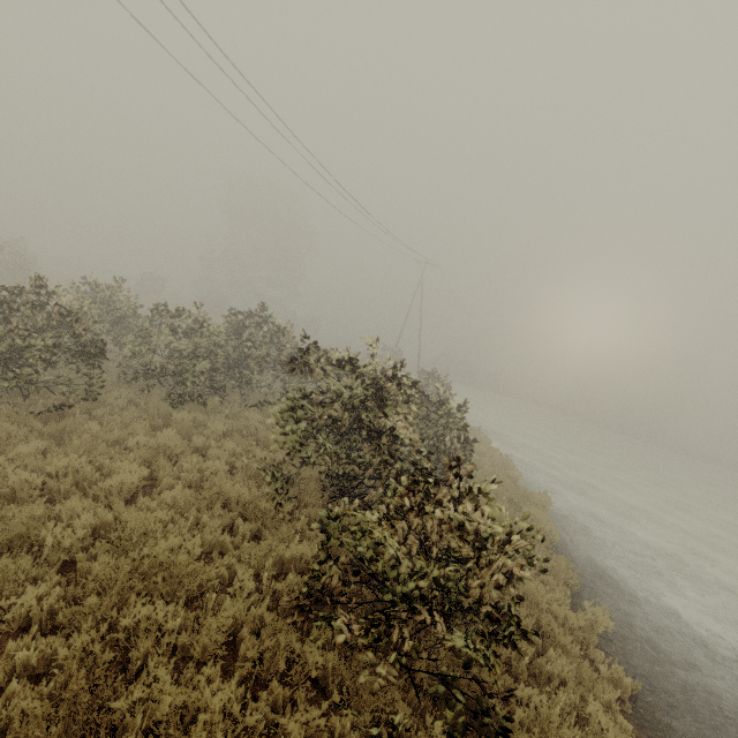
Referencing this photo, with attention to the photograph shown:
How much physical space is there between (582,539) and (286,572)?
31.4 feet

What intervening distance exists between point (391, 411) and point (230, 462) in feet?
14.3

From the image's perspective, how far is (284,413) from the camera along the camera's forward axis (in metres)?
6.82

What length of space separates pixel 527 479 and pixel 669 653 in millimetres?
8902

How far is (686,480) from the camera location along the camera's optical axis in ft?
101

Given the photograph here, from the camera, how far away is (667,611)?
8547 mm

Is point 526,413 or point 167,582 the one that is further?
point 526,413

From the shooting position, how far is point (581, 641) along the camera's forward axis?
21.1ft

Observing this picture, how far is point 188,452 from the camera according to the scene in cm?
862

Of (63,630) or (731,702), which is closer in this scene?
(63,630)

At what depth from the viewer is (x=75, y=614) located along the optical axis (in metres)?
4.00

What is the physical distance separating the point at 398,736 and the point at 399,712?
0.24 meters

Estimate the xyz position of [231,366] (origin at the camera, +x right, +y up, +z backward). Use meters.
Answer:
(-4.90, 0.10, -13.11)

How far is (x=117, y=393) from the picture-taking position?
34.0 ft

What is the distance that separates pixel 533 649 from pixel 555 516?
312 inches

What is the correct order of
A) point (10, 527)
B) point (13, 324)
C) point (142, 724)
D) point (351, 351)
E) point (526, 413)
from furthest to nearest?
point (351, 351), point (526, 413), point (13, 324), point (10, 527), point (142, 724)

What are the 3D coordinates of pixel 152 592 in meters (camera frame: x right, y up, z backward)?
(-2.71, -2.79, -4.62)

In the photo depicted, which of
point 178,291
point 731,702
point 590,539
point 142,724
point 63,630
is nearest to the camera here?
point 142,724

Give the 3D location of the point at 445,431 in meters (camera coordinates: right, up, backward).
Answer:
(2.22, -1.82, -10.70)

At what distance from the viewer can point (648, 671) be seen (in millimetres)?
6336

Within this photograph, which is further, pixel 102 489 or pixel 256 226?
pixel 256 226
